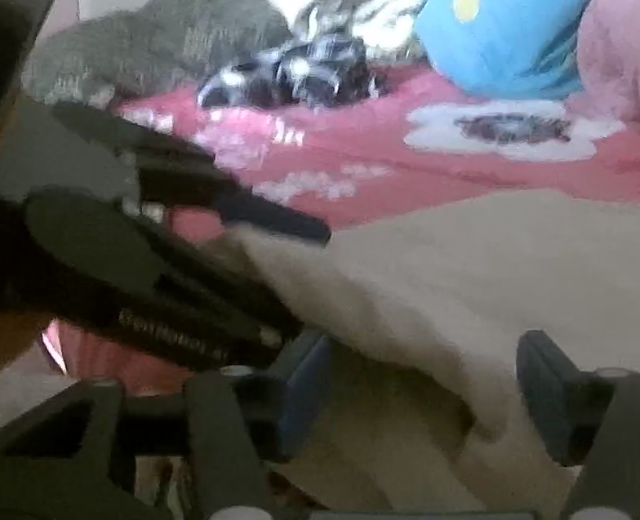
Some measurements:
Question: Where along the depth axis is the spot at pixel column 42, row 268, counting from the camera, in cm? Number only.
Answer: 15.8

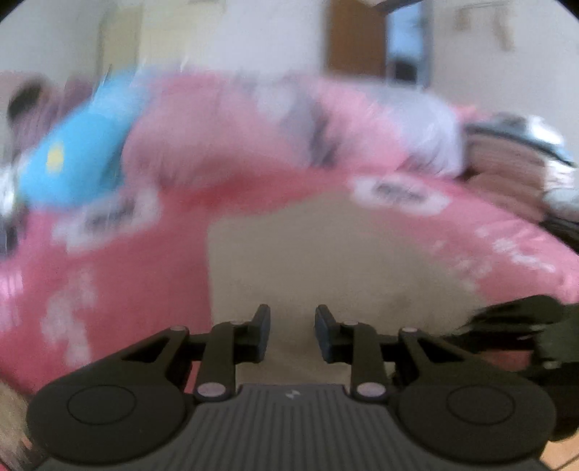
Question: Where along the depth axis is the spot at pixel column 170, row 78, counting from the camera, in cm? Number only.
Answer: 46.7

